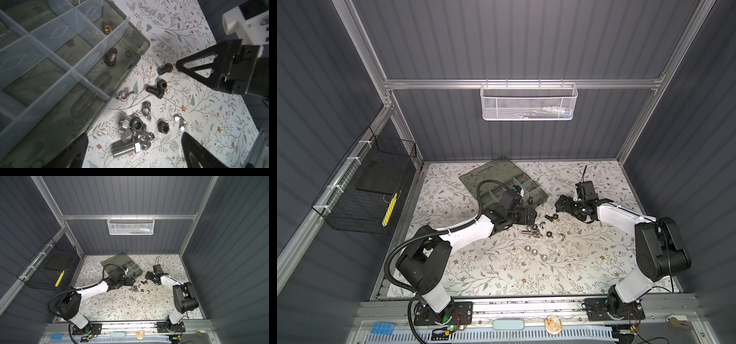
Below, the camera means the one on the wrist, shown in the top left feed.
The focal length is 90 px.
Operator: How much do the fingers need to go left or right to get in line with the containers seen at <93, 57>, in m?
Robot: left 0.070 m
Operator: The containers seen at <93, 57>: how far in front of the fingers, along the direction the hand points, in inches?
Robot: 3.9 in
